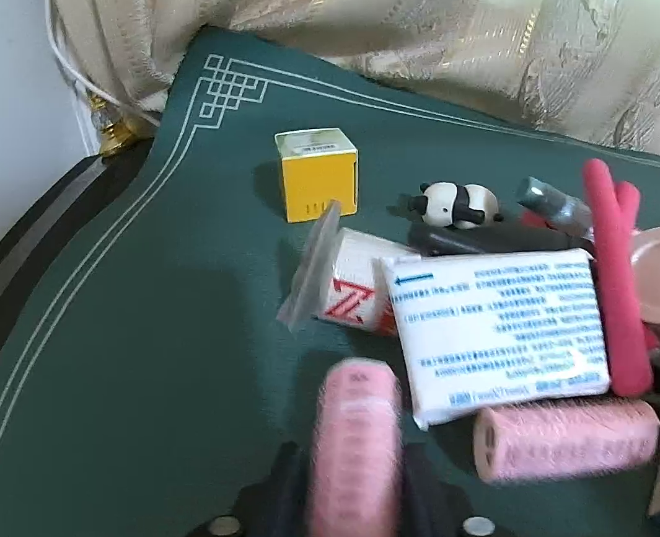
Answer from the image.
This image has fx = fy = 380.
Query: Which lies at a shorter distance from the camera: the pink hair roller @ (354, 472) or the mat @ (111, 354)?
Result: pink hair roller
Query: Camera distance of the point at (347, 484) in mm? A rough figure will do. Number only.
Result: 90
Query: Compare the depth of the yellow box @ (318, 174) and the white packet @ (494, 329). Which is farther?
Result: yellow box
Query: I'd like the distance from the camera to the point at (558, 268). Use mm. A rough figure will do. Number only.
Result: 116
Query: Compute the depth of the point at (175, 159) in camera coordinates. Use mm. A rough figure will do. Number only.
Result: 344
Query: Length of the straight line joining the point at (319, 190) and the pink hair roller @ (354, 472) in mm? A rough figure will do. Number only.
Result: 171
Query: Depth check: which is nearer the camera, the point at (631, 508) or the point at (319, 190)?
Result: point at (631, 508)
